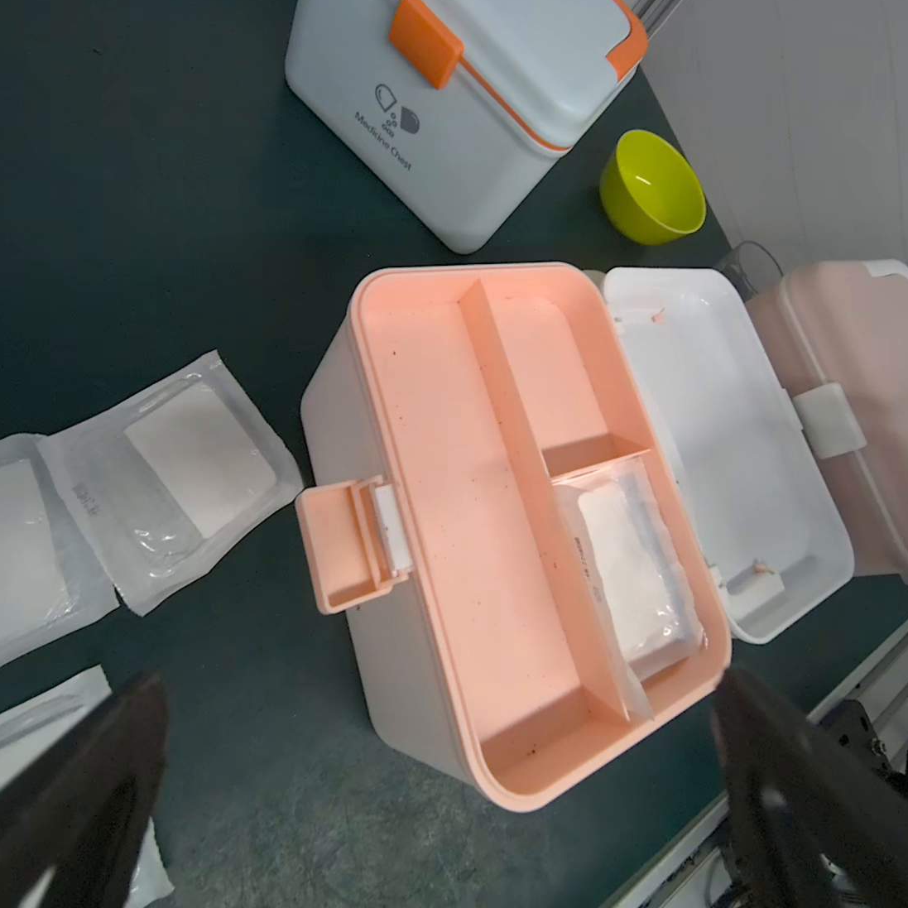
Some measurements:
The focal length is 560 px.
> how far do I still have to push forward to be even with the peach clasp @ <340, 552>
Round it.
Approximately 11 cm.
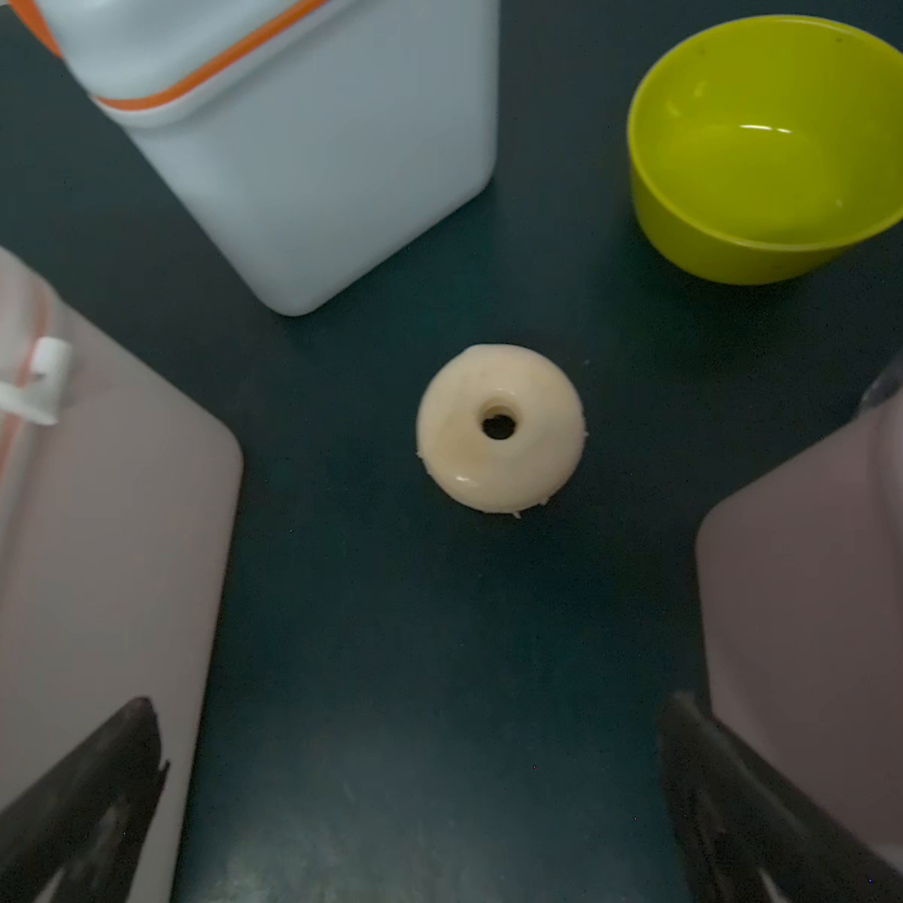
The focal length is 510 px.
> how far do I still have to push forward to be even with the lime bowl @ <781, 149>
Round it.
Approximately 22 cm.
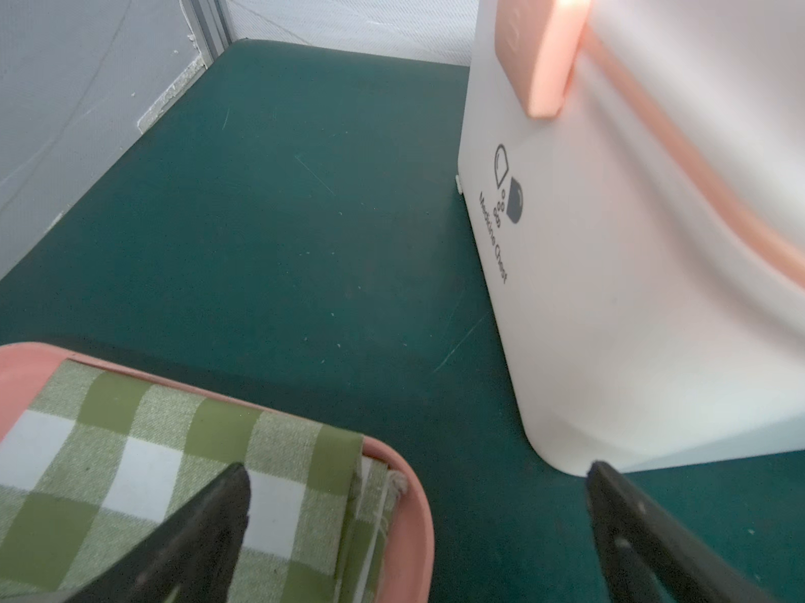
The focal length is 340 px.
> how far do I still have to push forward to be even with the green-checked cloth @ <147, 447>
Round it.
Approximately 3 cm.
